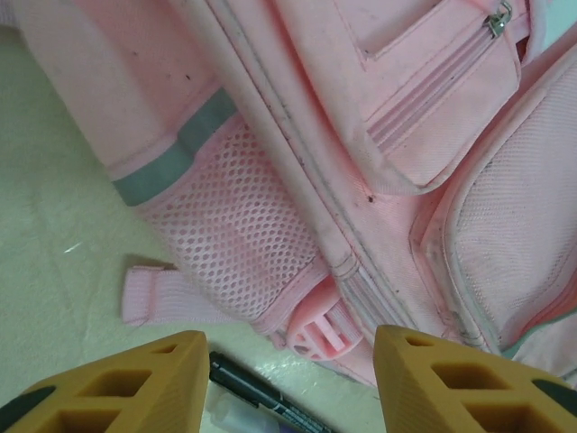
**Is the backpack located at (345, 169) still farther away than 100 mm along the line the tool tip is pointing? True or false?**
false

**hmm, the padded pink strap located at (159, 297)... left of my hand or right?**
Going by the photo, left.

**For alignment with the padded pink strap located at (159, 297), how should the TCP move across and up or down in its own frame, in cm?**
Move the gripper 6.0 cm left and 3.1 cm down.

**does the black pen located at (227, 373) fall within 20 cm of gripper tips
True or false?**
true

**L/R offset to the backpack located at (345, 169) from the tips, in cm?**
About 1.8 cm right, I think.

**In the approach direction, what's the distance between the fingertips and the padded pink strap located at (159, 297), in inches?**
Approximately 2.3 in.

